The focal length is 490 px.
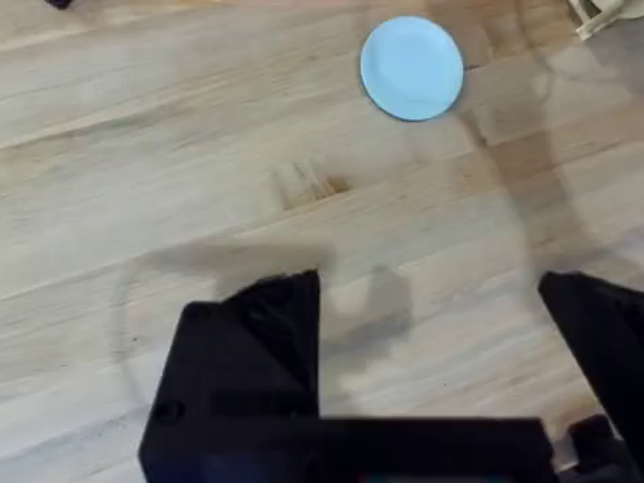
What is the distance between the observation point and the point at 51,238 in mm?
465

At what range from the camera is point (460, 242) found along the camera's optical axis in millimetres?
530

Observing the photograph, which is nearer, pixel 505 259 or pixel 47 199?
pixel 47 199

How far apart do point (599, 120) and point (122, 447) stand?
620mm

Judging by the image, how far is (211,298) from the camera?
1.590ft

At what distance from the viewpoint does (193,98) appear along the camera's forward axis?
49.8 centimetres

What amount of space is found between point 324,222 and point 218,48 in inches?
8.24

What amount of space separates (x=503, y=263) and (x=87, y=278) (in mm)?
429

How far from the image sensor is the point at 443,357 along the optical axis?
0.516 m

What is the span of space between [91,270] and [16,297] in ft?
0.232

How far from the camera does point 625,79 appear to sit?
0.579 meters

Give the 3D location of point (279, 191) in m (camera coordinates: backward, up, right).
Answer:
(-0.503, 0.052, -0.044)

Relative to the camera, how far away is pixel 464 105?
54.4 cm

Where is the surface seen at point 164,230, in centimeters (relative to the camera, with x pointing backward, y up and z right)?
(-48.2, 1.1, -15.6)

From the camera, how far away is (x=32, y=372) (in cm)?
45.3

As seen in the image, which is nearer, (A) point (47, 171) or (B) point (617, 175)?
(A) point (47, 171)

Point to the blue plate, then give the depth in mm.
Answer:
(412, 67), 532 mm

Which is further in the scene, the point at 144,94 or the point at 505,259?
the point at 505,259
